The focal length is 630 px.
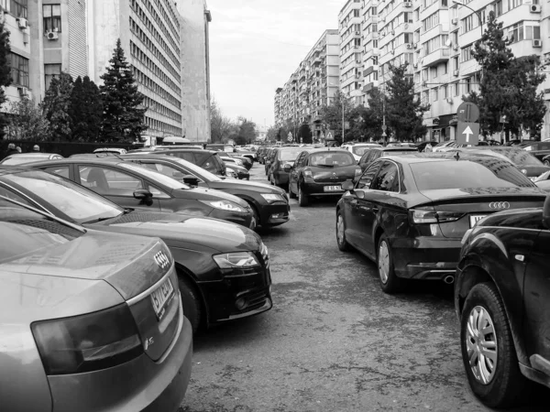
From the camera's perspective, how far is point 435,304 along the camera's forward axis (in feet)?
21.1

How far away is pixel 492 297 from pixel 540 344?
20.7 inches

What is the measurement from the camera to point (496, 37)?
39.8 metres

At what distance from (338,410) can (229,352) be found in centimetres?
139

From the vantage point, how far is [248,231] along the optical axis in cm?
588

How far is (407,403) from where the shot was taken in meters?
3.95

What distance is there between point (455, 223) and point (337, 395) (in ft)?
8.51

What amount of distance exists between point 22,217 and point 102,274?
111 cm

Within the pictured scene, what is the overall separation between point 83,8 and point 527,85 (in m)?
36.7

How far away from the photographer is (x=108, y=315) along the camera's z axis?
245cm

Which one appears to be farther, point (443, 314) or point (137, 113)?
point (137, 113)

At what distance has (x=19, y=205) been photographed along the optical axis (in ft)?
12.4

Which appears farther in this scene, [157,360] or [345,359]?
[345,359]

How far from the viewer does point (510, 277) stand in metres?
3.48

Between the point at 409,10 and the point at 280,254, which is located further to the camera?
the point at 409,10

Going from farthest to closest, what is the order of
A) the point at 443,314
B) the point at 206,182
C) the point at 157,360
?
the point at 206,182 > the point at 443,314 > the point at 157,360

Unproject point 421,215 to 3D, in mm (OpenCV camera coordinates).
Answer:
(1422, 94, 6156)

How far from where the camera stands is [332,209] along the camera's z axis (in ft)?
54.3

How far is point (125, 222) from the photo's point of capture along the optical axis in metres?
5.36

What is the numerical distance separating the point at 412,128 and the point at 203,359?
6237cm

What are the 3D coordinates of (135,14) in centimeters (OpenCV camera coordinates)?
(-1676, -2302, 7588)

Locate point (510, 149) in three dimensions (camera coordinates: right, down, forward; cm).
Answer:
(511, -122, 1374)

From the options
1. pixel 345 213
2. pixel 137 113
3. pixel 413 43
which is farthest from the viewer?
pixel 413 43
